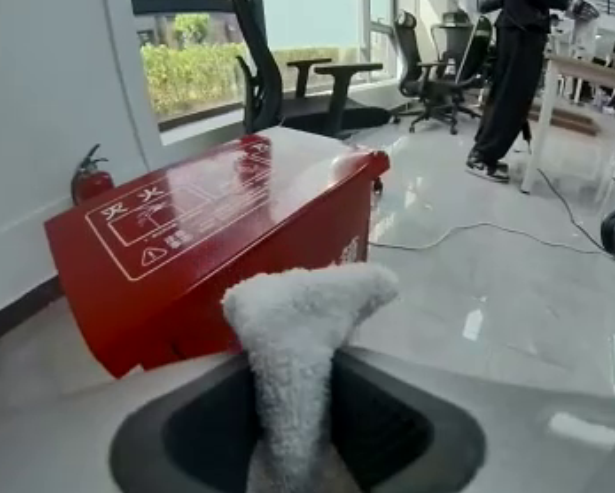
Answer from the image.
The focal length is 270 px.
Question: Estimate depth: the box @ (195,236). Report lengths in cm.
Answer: 18.8 centimeters

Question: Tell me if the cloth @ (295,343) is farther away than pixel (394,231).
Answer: No

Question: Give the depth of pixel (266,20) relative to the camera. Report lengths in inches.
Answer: 56.5 inches

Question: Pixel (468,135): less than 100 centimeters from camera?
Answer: No

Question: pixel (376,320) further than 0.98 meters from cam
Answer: No

